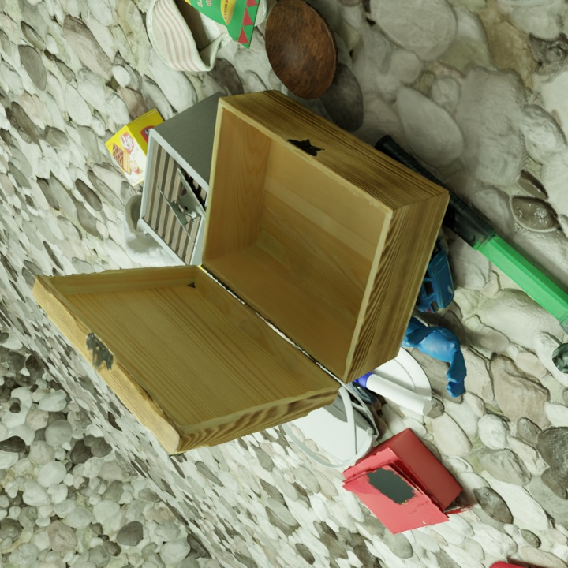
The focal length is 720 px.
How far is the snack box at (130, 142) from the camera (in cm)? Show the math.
Opposite edges: (110, 154), (163, 118)
Real span ~ 10.2 cm
Apparent span = sqrt((163 - 110)**2 + (154 - 118)**2) = 64 px
Distance = focal length * real span / apparent span = 720 * 10.2 / 64 = 114.7 cm
